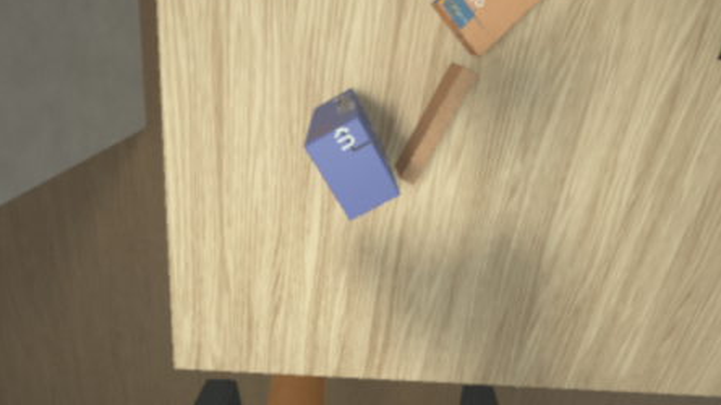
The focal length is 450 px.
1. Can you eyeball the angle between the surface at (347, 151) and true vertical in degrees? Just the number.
90
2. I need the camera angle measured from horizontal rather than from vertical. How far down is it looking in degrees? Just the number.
69
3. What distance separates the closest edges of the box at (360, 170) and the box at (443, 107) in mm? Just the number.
15
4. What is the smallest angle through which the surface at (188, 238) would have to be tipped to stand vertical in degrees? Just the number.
90
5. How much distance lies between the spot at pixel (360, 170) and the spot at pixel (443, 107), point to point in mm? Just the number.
93
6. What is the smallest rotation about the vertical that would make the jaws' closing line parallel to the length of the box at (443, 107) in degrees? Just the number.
63
